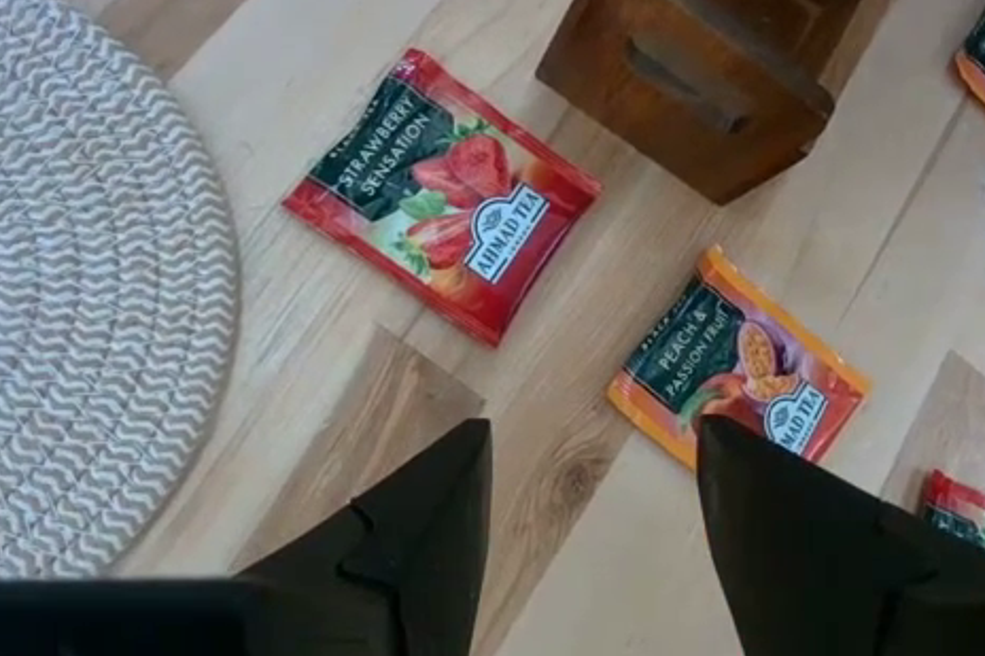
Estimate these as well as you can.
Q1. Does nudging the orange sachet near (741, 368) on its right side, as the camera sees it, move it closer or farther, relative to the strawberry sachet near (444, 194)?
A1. closer

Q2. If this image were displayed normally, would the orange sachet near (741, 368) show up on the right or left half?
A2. right

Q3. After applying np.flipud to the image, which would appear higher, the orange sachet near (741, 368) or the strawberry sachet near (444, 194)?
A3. the orange sachet

